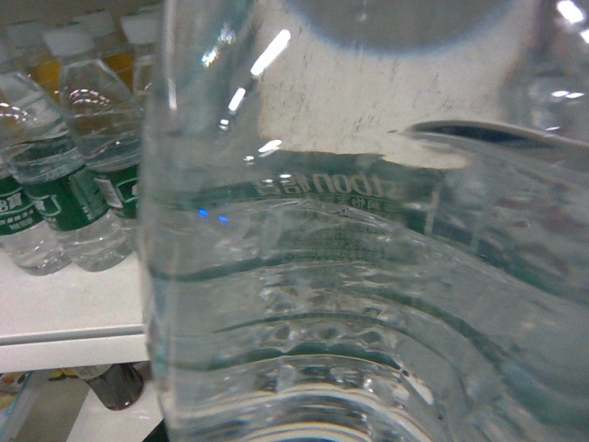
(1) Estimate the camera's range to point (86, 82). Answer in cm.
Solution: Roughly 29.3 centimeters.
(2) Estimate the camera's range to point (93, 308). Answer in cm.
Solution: Roughly 35.9 centimeters.
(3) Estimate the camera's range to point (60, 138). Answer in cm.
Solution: Roughly 31.6 centimeters.
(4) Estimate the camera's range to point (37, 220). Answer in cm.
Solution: Roughly 37.0 centimeters.
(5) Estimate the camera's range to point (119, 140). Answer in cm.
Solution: Roughly 31.2 centimeters.
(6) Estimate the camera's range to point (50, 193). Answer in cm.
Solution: Roughly 32.9 centimeters.
